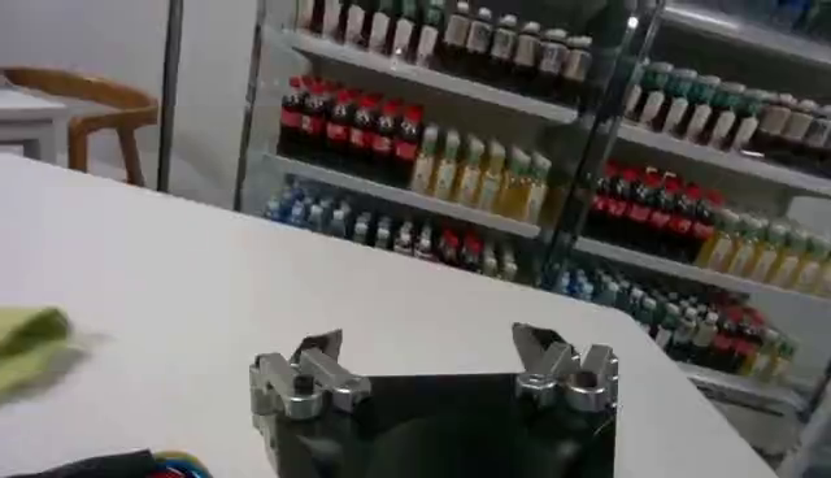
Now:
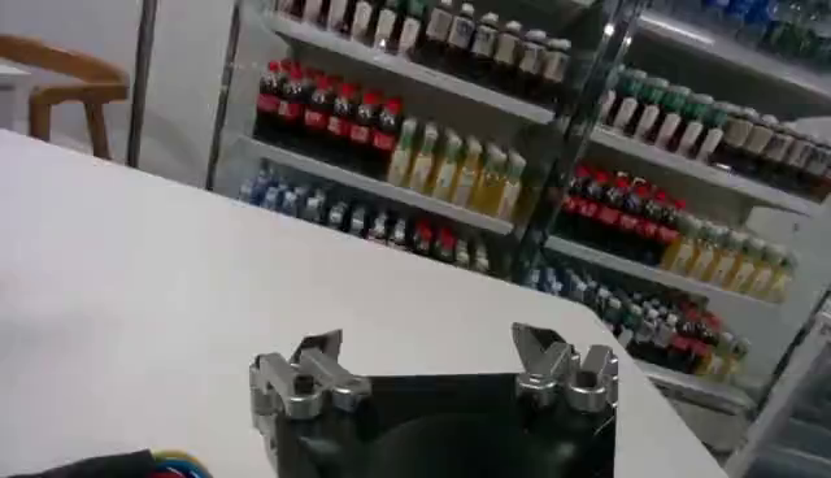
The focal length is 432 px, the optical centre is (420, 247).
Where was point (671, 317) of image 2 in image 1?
[711, 316]
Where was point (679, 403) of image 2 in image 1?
[723, 405]
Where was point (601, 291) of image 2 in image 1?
[635, 291]
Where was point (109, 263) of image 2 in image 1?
[149, 290]
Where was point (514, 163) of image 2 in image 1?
[539, 164]
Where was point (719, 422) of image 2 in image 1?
[770, 424]
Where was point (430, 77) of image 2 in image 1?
[449, 83]
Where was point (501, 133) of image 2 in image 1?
[524, 135]
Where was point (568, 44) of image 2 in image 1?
[588, 41]
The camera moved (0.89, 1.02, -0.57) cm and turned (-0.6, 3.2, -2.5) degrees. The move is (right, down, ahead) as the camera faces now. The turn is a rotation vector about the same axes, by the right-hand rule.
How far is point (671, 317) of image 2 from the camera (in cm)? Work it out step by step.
In image 1: (711, 316)
Lens distortion: small
With the camera's turn undone = (711, 316) rotated by (0.6, -3.2, 2.5) degrees = (674, 321)
Disparity in y = 321 - 317 = 4 px, too small to triangulate
Depth by eye ≈ 153.1 cm
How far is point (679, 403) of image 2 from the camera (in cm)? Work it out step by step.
In image 1: (723, 405)
Lens distortion: small
With the camera's turn undone = (723, 405) rotated by (0.6, -3.2, 2.5) degrees = (681, 406)
Disparity in y = 406 - 403 = 3 px, too small to triangulate
Depth by eye ≈ 149.8 cm
